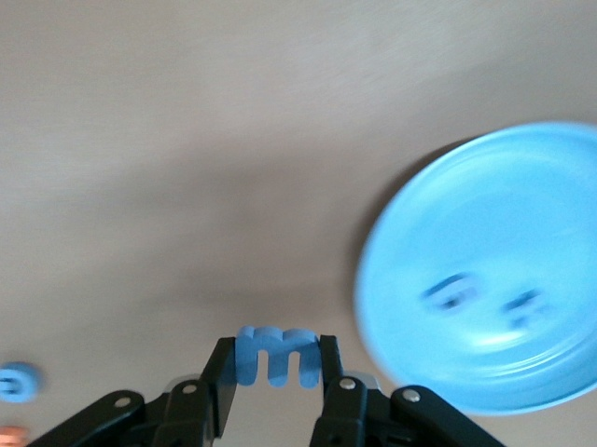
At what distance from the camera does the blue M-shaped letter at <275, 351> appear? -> 0.147 m
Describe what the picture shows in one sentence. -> A black gripper holds a wavy blue piece above a pale surface, with a blue plate on the right and small blue and orange objects at the lower left.
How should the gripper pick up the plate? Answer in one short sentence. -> Grip it by the rim and keep it level as it lifts.
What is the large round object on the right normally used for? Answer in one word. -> Eating
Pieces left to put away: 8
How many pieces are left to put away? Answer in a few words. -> 8 pieces
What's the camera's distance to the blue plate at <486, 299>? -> 0.251 m
